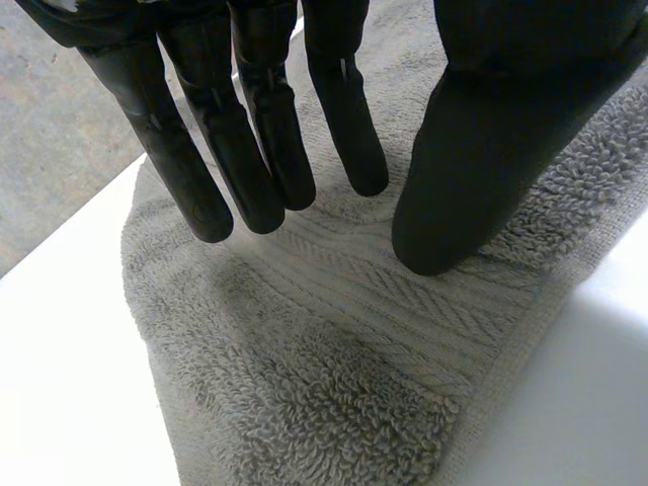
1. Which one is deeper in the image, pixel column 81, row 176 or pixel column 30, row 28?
pixel column 81, row 176
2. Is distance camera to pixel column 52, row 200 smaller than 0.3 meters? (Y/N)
N
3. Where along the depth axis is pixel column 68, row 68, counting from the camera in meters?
0.509 meters
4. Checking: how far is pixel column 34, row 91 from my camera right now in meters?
0.500 meters
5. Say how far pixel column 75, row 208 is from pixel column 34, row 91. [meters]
0.155 meters
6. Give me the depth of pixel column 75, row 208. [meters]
0.560 meters
